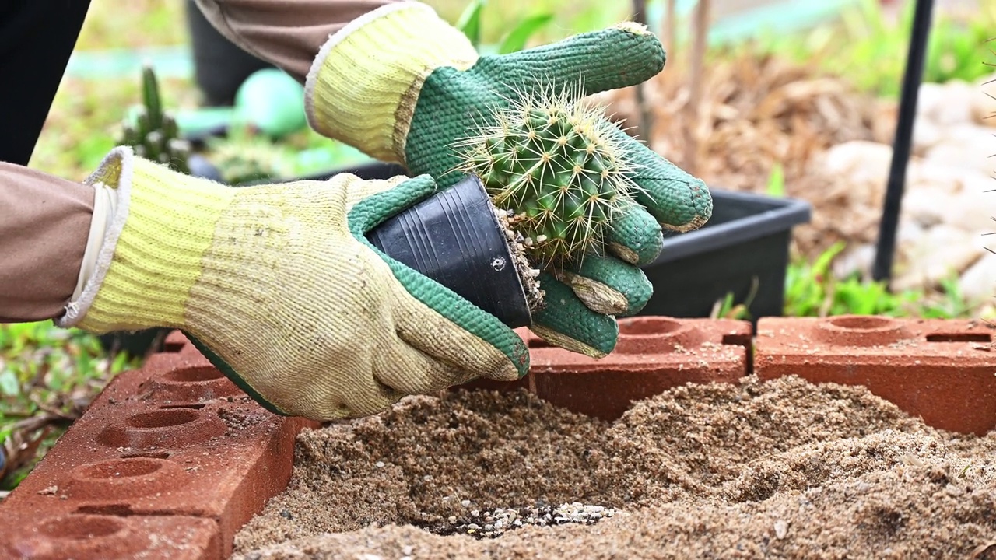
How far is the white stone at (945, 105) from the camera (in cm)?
452.0
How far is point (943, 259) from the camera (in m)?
3.295
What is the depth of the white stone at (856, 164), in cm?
395.7
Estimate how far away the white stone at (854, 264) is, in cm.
343.4
